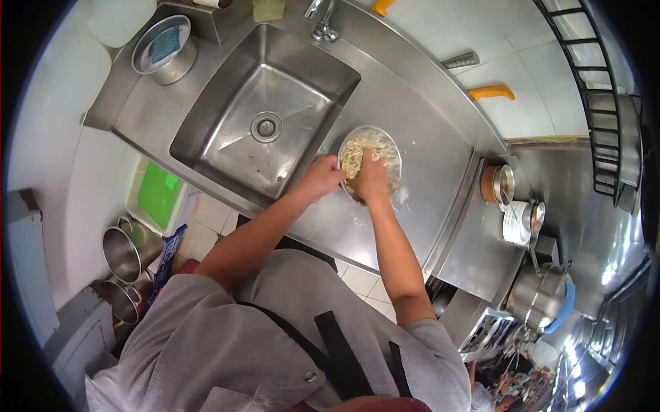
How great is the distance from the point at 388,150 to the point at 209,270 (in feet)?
1.602

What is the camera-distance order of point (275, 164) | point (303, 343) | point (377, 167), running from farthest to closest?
point (275, 164), point (377, 167), point (303, 343)

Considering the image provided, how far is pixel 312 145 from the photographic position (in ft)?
2.449

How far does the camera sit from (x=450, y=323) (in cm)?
107.8

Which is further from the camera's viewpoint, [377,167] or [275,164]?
[275,164]

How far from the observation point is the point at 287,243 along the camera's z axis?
20.28 inches

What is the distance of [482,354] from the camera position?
1081 millimetres

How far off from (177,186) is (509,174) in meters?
1.356

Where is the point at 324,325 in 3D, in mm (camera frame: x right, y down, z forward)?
(-11, 144, 220)

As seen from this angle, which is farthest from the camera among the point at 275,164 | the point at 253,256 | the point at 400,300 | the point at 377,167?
the point at 275,164

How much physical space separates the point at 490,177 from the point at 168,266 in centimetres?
189.3

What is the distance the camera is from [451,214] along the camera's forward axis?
0.675m

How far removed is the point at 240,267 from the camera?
1.063 feet

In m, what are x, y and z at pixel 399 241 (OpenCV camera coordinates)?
(0.129, 0.076, 0.401)

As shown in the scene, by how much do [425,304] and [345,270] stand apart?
1.176 m

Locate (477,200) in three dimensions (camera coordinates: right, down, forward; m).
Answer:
(0.543, -0.013, 0.672)

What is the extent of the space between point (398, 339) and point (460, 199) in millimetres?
609

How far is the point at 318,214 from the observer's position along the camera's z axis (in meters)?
0.550

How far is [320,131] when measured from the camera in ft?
2.416

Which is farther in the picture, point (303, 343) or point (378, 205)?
point (378, 205)

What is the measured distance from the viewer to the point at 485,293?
904 millimetres

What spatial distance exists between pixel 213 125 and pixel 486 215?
110.3cm

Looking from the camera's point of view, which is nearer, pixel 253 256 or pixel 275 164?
pixel 253 256
